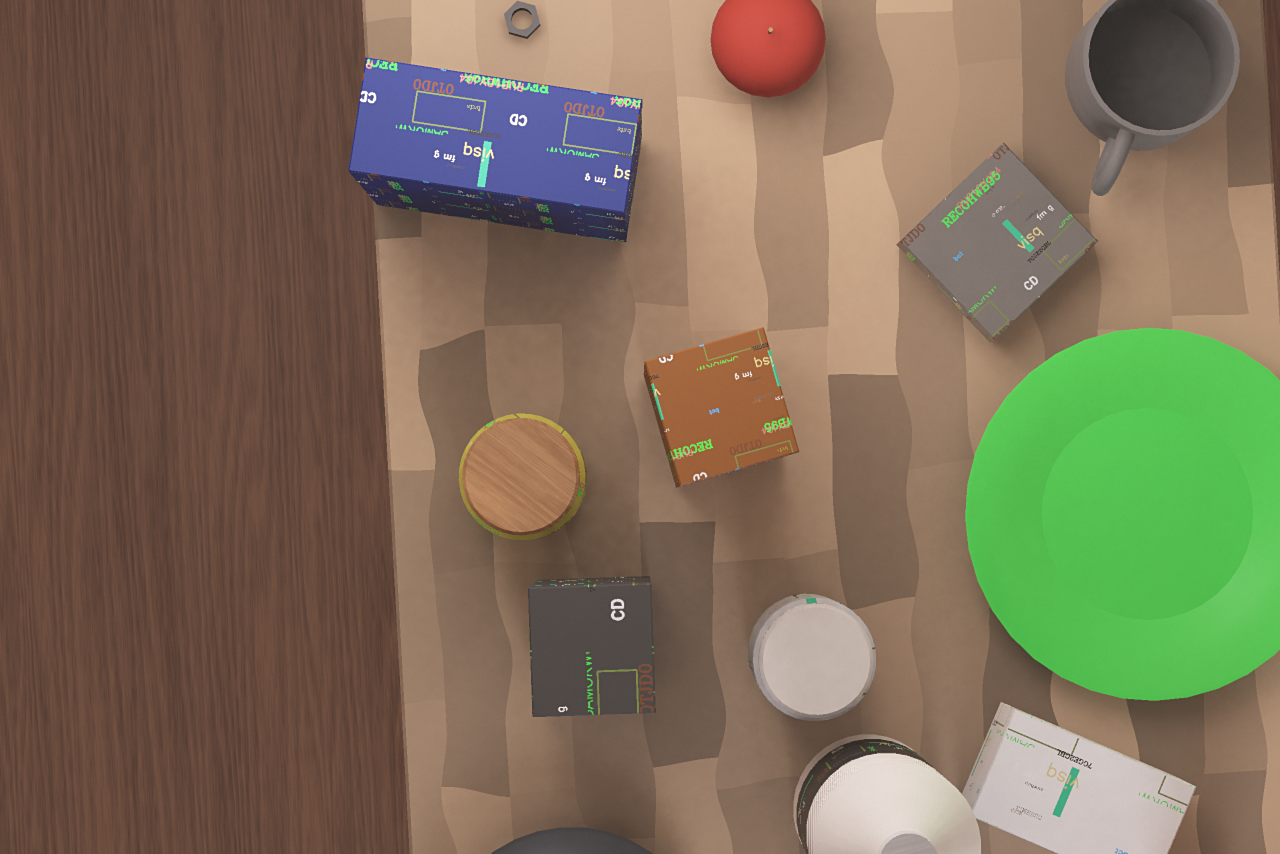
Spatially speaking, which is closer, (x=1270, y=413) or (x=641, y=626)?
(x=641, y=626)

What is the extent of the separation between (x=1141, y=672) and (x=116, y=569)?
3.138 ft

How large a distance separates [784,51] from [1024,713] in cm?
40.4

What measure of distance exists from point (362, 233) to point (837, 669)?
2.870 feet

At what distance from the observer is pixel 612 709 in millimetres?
1864

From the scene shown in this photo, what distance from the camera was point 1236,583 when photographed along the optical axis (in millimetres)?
2050

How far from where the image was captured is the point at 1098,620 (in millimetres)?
2049

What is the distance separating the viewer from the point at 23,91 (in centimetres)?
269.9

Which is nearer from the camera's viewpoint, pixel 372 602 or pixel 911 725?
pixel 911 725

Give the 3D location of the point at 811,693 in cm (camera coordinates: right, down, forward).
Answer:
(9.5, 14.8, 193.6)

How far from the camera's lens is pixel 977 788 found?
1.993 m

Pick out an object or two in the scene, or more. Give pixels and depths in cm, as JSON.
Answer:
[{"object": "mug", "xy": [1149, 75], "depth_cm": 205.9}]

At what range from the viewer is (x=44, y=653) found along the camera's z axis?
8.825 feet

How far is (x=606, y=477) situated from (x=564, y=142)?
0.275 metres

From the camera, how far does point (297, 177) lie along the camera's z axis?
2698 mm

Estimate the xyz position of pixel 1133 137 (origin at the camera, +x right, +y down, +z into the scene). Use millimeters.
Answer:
(282, -166, 1989)

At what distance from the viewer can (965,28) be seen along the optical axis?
206.3 centimetres

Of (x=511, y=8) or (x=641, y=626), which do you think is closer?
(x=641, y=626)
